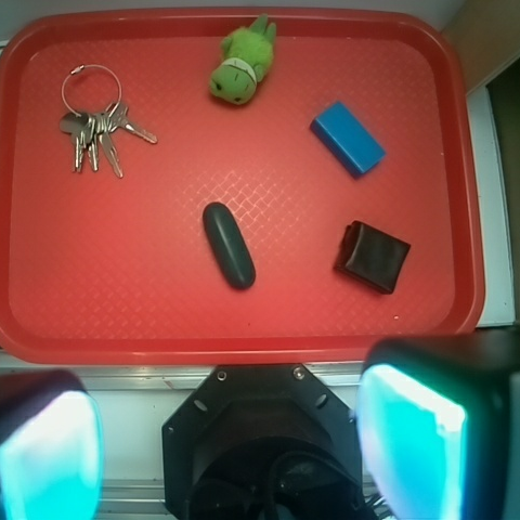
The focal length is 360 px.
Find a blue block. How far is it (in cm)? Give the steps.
Location: (347, 138)
Opposite edges: (323, 112), (372, 167)
Apparent span = √((372 − 323)² + (167 − 112)²) = 74 px
Physical span ≈ 5.9 cm
Depth = focal length × physical span / apparent span = 360 × 5.9 / 74 = 28.7 cm
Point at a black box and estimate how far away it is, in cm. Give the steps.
Location: (374, 255)
Opposite edges: (341, 243), (400, 270)
Apparent span = √((400 − 341)² + (270 − 243)²) = 65 px
Physical span ≈ 4.7 cm
Depth = focal length × physical span / apparent span = 360 × 4.7 / 65 = 26.0 cm
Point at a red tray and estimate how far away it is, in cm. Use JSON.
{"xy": [121, 293], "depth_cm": 27.8}
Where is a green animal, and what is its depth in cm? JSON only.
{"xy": [243, 63], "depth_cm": 26.8}
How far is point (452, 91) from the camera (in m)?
0.29
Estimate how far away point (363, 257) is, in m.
0.26
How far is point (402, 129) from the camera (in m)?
0.30
